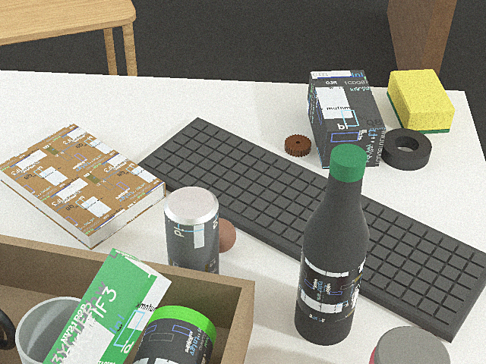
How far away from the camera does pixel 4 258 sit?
29.14 inches

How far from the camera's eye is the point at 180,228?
0.68 metres

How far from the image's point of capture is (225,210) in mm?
849

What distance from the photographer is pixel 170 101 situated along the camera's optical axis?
1.03 meters

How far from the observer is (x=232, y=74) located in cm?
252.8

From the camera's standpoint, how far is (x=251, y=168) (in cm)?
90.4

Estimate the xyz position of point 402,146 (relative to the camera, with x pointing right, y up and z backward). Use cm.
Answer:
(21.5, 4.8, -96.3)

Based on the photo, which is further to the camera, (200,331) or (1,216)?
(1,216)

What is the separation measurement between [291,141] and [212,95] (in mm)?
159

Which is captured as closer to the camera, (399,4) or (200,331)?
(200,331)

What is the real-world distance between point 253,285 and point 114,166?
0.944 ft

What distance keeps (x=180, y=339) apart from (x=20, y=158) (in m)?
0.37

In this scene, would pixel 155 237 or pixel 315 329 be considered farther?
pixel 155 237

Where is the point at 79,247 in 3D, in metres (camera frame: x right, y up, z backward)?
(-0.188, -0.075, -0.820)

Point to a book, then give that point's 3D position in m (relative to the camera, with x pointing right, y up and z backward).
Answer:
(82, 184), at (-0.194, -0.003, -0.862)

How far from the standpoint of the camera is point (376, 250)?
80.2 cm

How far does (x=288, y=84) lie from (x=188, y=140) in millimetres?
208

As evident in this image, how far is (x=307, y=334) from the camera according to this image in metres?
0.72
